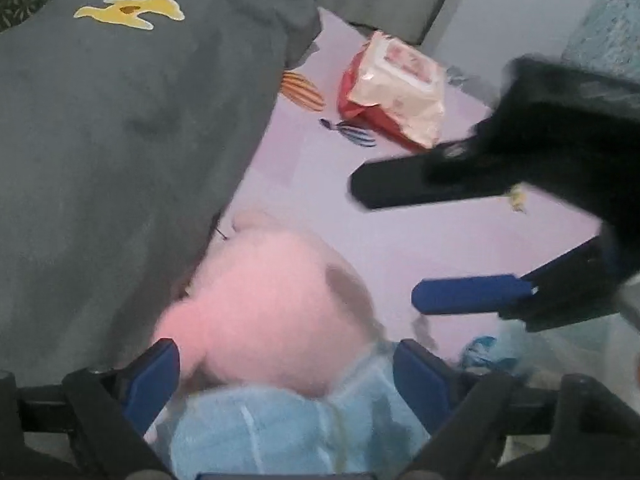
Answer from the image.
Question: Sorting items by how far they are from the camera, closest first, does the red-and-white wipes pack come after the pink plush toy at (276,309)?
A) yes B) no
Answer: A) yes

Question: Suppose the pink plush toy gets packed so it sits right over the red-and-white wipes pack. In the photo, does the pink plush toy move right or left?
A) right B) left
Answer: A) right

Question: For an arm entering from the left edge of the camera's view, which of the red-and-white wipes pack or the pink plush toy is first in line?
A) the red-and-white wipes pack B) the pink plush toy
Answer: B) the pink plush toy

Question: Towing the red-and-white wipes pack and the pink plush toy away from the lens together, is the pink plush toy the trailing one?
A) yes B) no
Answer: A) yes

